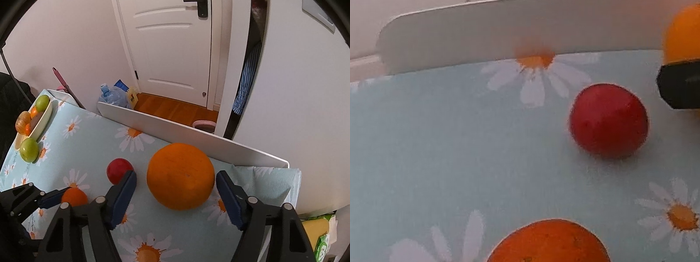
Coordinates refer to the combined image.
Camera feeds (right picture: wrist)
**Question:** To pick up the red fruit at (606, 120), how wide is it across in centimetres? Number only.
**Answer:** 3

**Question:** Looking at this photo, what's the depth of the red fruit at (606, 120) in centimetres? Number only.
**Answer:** 15

